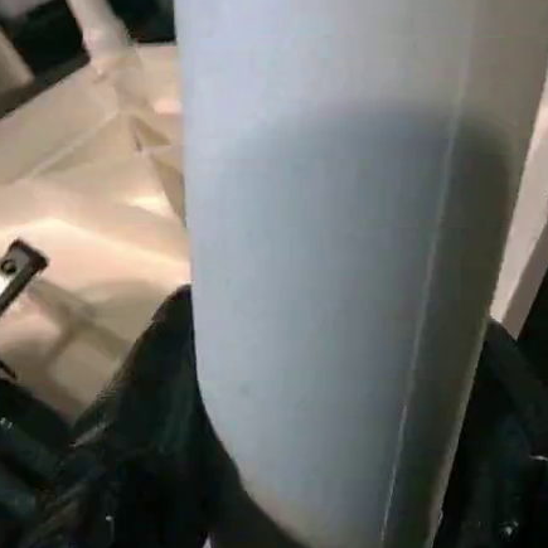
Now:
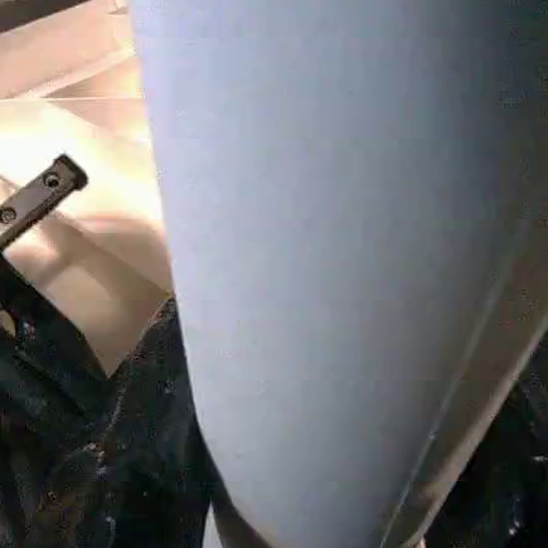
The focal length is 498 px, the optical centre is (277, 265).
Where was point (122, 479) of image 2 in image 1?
on the gripper
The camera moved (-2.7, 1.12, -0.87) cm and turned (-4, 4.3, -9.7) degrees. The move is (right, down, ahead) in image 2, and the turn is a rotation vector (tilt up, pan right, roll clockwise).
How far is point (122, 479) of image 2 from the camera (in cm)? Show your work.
Match in image 1: it moves with the camera, so can't triangulate
Estimated depth ~ 6.0 cm
